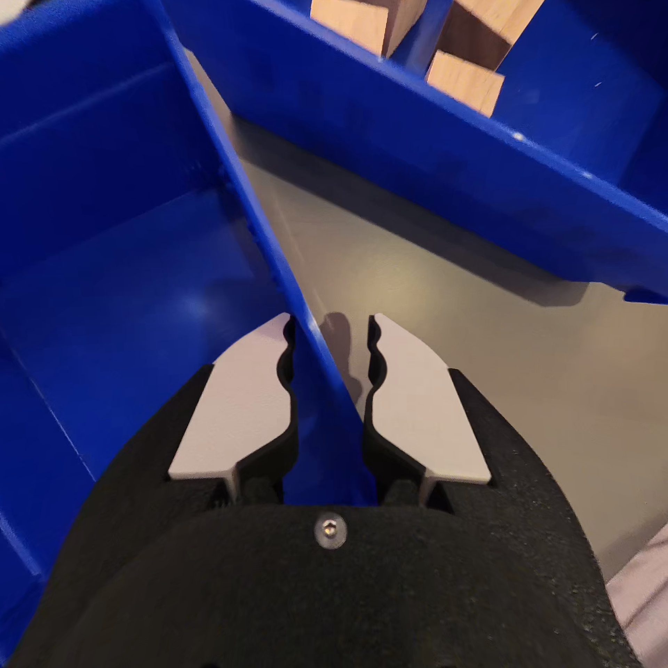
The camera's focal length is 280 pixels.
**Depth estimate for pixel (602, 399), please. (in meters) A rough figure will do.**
Approx. 0.22 meters

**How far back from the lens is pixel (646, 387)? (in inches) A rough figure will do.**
Approx. 9 inches

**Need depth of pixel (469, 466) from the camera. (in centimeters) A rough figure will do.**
Approx. 6 centimeters

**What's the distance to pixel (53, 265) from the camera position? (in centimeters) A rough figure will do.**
Approx. 19 centimeters

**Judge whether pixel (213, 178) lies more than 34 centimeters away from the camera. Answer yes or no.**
No

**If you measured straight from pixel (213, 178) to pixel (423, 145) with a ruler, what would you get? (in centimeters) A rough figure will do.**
Approx. 13 centimeters

